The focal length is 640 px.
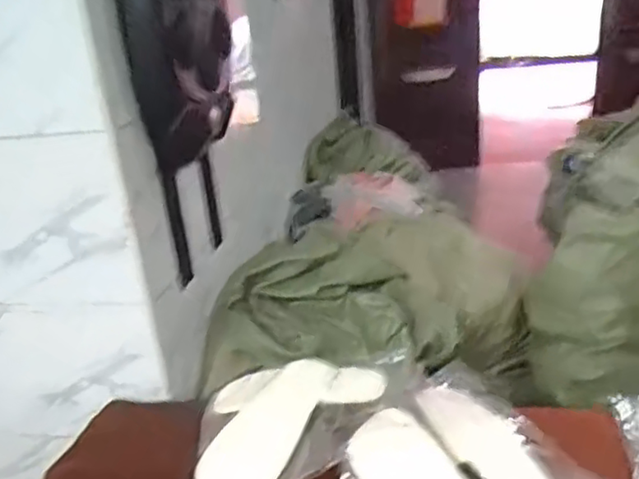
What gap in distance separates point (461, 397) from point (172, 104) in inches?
37.26

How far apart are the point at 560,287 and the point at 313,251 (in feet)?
2.296

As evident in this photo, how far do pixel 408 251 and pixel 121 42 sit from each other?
105.8 centimetres

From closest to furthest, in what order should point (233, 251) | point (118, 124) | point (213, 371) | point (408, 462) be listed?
point (408, 462)
point (118, 124)
point (213, 371)
point (233, 251)

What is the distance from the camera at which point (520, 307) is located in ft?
6.513

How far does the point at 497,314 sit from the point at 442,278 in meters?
0.228

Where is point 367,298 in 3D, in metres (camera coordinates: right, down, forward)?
(0.136, 0.174, 1.854)

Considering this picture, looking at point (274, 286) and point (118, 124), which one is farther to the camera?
point (274, 286)

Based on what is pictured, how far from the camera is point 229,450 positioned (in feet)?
2.943

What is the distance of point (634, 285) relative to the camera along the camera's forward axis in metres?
1.671

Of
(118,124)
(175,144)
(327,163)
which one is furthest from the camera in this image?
(327,163)

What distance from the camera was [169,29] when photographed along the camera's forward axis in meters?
1.403

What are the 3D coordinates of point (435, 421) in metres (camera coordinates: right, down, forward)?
(0.163, 0.258, 0.897)

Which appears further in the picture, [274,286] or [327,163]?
[327,163]

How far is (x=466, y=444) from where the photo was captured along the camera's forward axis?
0.873 metres

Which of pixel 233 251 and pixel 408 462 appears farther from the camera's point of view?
pixel 233 251

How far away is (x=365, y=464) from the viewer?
2.731ft

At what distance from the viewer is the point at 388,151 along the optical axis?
286.6cm

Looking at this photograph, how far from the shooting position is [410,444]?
0.834 meters

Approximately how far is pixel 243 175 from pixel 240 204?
0.091 metres

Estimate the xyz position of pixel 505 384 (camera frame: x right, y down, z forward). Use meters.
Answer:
(0.595, 0.470, 2.050)

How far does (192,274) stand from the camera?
5.478 ft

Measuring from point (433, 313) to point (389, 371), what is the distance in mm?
656
